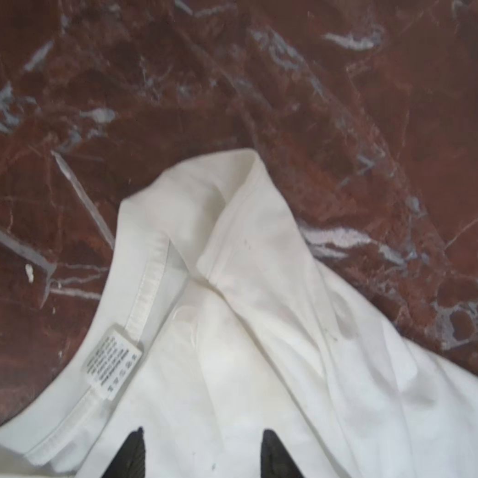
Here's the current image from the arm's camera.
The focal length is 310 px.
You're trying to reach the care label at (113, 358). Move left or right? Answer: left
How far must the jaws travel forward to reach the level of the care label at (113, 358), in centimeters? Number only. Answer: 7.5
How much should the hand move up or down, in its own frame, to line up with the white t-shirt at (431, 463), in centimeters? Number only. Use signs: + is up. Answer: -9.9
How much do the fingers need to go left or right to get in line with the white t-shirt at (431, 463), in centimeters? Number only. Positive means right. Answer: +14.6
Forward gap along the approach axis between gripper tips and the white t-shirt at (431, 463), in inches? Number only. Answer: 2.4
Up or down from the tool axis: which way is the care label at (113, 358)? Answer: down
